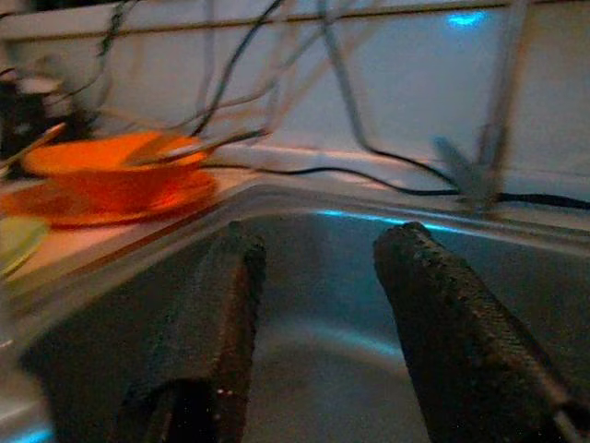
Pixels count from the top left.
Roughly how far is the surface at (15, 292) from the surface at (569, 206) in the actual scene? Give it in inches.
They're about 19.8 in apart.
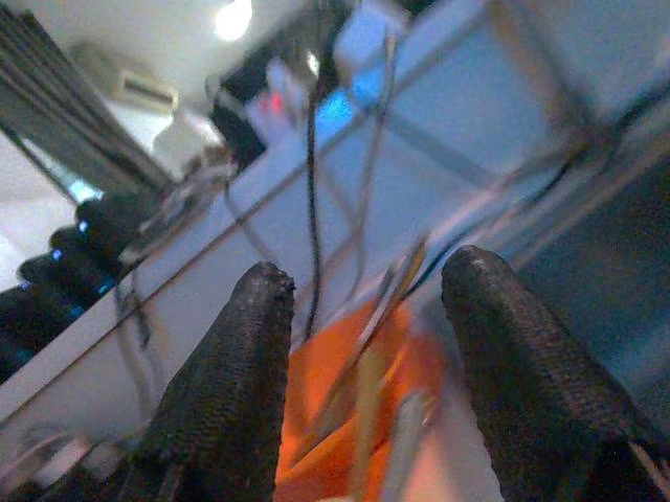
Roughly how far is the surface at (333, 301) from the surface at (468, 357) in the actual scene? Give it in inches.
They're about 17.1 in apart.
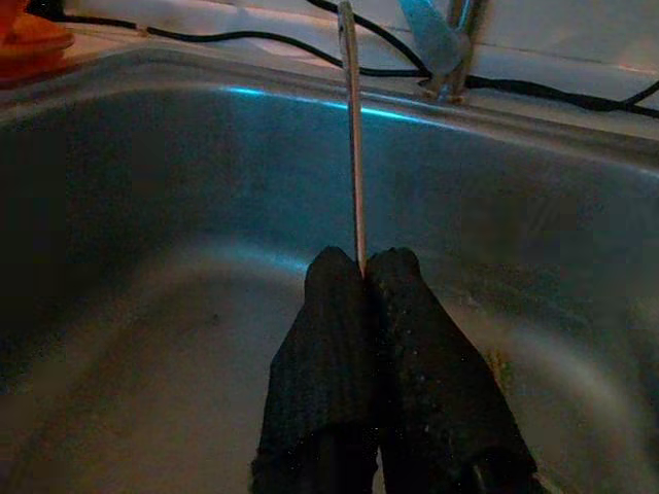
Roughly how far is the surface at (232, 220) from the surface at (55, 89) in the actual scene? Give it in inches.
They're about 6.4 in apart.
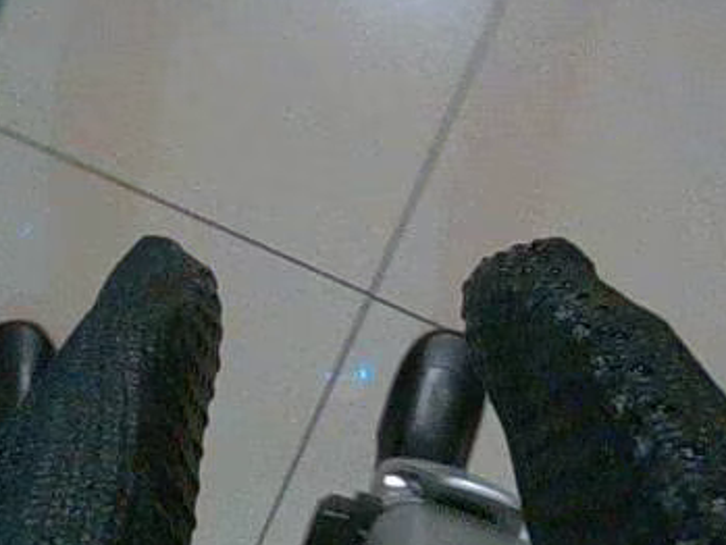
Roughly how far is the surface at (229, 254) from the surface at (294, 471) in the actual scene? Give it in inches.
They're about 6.8 in apart.
